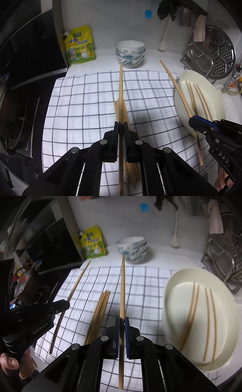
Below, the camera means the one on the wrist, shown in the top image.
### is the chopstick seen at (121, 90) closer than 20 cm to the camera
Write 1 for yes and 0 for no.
1

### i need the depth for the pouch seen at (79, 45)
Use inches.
Roughly 12.9 in

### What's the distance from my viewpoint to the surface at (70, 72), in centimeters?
Roughly 35.1 cm

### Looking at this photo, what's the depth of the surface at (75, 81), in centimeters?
Roughly 30.7 cm

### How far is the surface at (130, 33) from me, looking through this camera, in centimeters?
Roughly 34.8 cm

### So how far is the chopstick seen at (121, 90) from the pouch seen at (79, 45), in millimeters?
Roughly 343 mm

